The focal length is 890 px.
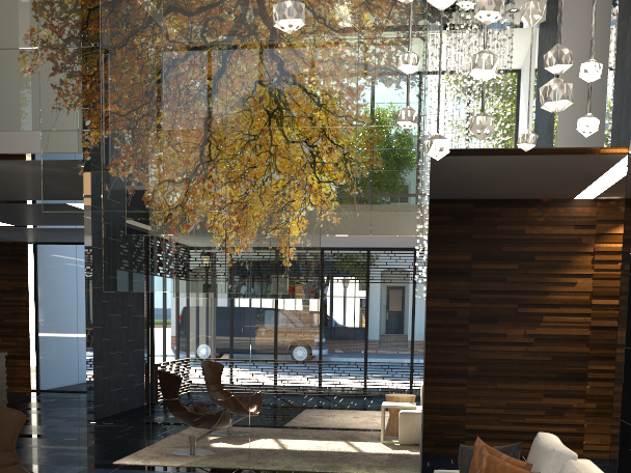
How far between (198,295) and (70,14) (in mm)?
2234

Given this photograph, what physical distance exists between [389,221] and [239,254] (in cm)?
140

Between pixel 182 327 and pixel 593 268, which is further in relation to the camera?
pixel 593 268

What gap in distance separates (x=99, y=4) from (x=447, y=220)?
4719 mm

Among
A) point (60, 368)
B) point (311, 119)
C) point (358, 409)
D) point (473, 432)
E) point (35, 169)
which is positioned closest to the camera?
point (311, 119)

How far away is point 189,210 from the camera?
6476mm

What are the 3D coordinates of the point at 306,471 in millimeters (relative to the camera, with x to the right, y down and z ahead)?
(-69, 1900, 7118)

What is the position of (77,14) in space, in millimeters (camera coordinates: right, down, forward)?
(-1668, -1514, 6693)

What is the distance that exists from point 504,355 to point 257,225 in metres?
4.47

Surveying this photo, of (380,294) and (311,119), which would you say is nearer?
(311,119)

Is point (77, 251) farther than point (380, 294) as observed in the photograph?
Yes

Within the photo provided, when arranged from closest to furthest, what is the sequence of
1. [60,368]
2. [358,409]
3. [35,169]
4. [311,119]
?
[311,119] → [358,409] → [35,169] → [60,368]

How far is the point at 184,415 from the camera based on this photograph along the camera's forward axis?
7283mm

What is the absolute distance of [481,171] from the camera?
27.1ft

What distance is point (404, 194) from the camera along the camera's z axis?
6302 mm

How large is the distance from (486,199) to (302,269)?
11.3 feet

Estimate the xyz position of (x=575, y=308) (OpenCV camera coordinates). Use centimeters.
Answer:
(282, 79, 983)

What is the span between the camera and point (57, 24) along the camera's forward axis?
6707mm

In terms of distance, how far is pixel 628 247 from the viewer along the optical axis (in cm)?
708

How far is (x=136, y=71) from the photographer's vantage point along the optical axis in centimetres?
661

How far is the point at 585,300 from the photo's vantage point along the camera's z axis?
9.82 metres

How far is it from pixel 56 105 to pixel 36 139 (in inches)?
42.6

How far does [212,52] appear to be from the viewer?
655 cm
